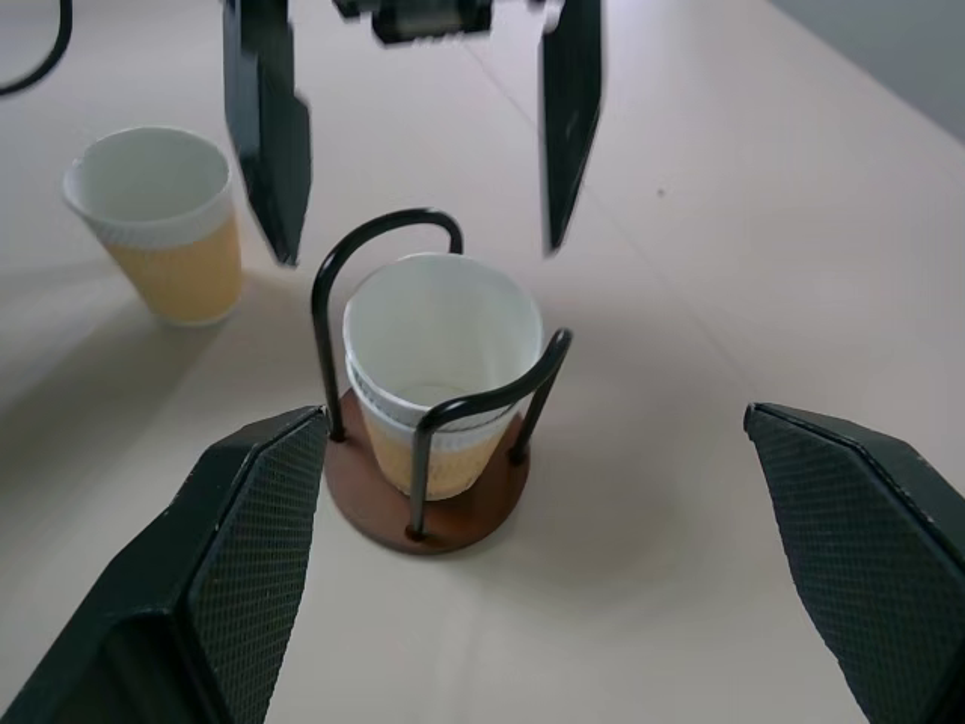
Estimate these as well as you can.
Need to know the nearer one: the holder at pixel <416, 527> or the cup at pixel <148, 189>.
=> holder
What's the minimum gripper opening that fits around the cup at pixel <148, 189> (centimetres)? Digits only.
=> 7
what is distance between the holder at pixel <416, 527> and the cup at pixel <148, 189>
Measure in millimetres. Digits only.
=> 219
